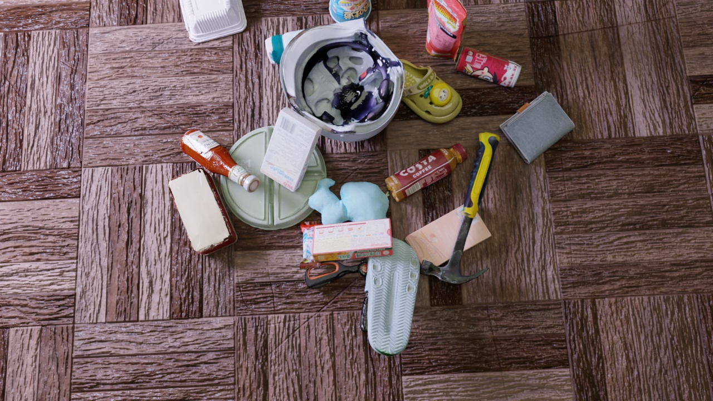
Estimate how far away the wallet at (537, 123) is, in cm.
108.9
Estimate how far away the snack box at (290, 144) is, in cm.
101.5
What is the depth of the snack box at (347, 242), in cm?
100.4
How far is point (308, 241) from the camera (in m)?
1.037
